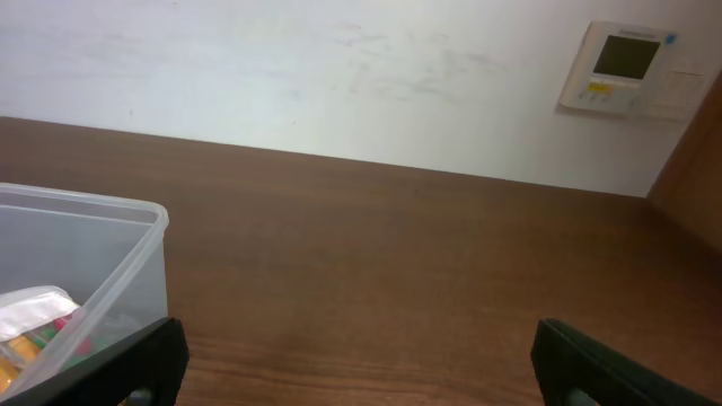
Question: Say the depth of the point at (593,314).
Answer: Approx. 376 mm.

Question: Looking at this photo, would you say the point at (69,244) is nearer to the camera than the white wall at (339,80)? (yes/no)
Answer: Yes.

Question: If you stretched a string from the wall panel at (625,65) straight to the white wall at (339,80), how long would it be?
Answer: Approx. 453 mm.

